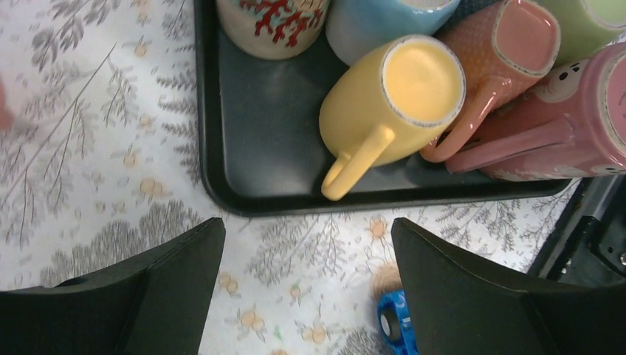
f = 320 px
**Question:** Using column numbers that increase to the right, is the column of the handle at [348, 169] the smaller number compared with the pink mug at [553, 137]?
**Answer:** yes

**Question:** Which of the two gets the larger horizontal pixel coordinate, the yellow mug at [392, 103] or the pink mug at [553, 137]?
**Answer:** the pink mug

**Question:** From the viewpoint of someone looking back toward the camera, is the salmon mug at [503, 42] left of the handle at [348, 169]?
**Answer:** yes

